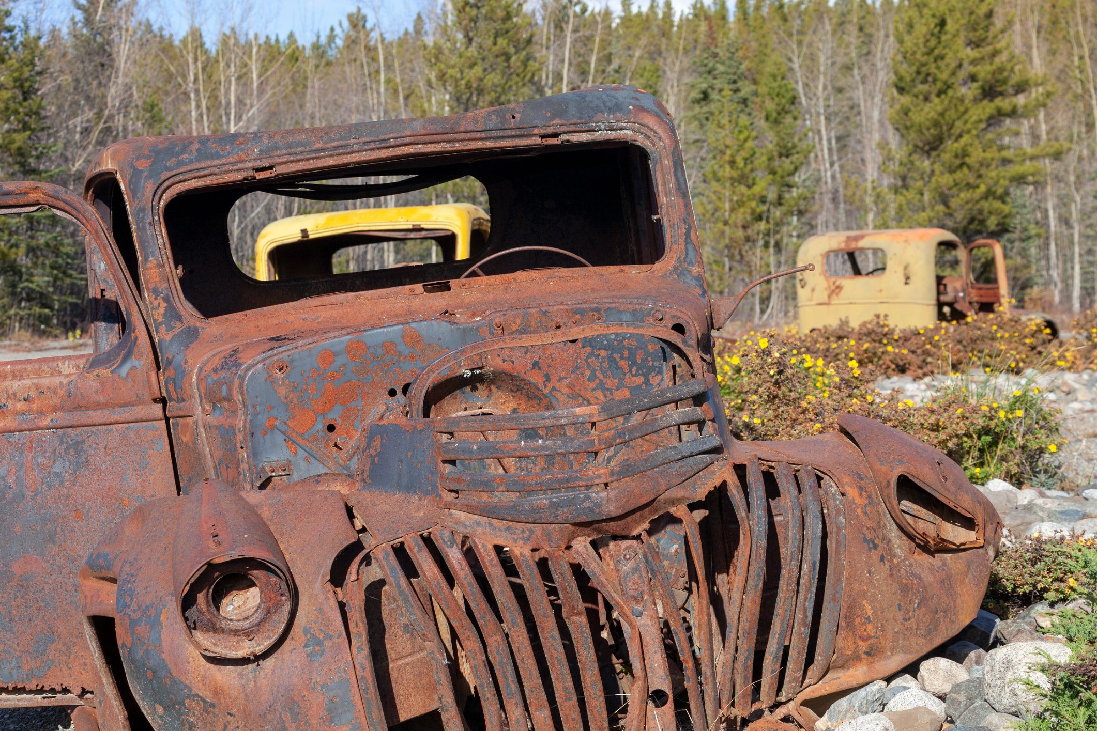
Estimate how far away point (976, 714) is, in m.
3.152
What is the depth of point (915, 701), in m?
3.258
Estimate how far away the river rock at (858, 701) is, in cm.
323.6
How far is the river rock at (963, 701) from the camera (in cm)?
328.9
